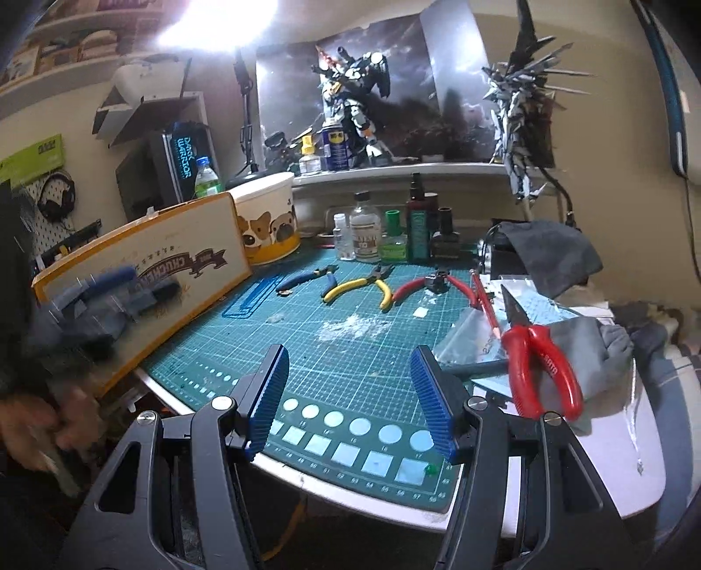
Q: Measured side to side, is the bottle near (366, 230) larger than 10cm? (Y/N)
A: N
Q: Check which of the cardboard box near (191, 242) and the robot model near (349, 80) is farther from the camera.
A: the robot model
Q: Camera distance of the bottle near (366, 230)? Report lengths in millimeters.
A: 413mm
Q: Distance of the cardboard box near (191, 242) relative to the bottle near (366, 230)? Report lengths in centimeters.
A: 26.4cm
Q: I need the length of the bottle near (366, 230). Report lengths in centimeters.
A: 11.1cm
